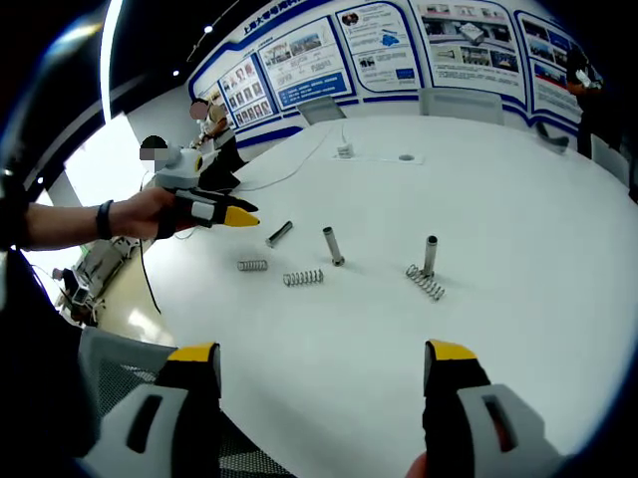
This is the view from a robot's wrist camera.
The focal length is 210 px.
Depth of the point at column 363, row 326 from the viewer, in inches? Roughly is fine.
8 in.
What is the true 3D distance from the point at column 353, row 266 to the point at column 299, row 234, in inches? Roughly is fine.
5 in.
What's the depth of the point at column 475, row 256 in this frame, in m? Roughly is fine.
0.22 m.
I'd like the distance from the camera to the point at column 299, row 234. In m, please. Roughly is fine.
0.35 m.
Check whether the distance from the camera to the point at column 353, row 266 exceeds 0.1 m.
Yes.
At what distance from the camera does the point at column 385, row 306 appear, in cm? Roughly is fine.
22 cm.
